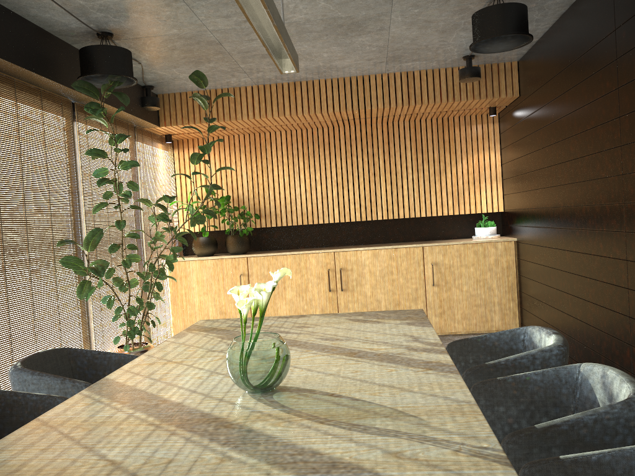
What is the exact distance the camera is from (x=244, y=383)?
2.39 metres

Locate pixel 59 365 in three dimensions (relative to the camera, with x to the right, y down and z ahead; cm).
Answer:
(-174, 86, 372)

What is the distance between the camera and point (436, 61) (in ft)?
21.6

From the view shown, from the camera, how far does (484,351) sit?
11.6ft

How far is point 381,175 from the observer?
815 centimetres

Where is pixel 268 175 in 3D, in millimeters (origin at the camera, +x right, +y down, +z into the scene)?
(-764, -975, 8519)

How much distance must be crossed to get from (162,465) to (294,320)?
2501 millimetres

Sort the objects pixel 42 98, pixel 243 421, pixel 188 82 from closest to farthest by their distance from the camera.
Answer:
pixel 243 421 < pixel 42 98 < pixel 188 82

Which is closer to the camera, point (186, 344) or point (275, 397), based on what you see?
point (275, 397)

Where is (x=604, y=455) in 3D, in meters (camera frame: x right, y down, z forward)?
(0.92, 0.70, 1.76)

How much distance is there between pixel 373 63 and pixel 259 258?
305cm

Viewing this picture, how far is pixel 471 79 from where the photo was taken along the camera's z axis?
21.2 ft

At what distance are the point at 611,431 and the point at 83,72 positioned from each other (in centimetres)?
472

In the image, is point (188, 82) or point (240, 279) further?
point (240, 279)

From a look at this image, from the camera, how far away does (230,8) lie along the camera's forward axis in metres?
4.59

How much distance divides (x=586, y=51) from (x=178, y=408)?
14.6 ft

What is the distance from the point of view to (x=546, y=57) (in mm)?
5761

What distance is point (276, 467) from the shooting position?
66.5 inches

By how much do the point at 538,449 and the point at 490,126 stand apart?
6609 mm

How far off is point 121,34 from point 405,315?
3562 mm

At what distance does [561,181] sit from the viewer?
5553 mm

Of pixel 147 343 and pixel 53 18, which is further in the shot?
pixel 147 343

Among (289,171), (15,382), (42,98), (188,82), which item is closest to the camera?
(15,382)
